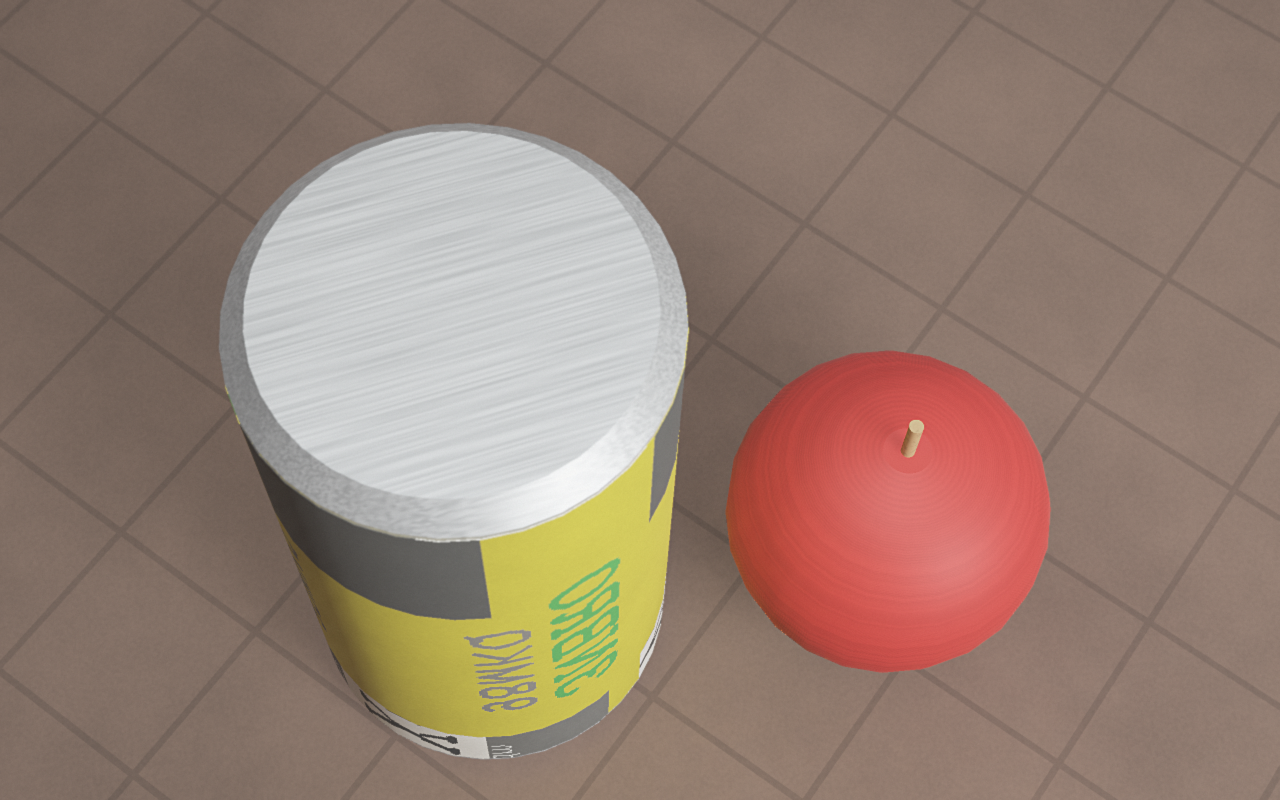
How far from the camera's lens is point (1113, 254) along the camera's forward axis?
0.415 metres

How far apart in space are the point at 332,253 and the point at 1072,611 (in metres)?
0.179

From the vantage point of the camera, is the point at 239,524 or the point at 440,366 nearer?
the point at 440,366

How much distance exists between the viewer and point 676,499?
0.389 m

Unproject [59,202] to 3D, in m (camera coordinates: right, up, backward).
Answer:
(-0.125, 0.043, -0.416)

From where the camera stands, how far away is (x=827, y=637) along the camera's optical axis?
34.3 centimetres

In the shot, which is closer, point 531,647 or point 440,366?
point 440,366

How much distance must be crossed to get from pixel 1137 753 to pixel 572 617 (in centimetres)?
13.0

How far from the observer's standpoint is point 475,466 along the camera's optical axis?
0.259 meters

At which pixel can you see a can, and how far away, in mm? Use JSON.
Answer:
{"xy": [467, 426], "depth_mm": 261}

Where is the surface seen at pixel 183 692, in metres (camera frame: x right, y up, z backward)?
(-0.087, -0.056, -0.370)

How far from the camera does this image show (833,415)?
0.340 m

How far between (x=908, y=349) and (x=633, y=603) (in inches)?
4.34

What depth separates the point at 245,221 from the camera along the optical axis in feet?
1.361

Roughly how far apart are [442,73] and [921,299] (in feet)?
0.388

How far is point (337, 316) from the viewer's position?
0.268m

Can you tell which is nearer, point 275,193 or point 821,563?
point 821,563

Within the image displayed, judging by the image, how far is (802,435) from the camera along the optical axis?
1.117ft
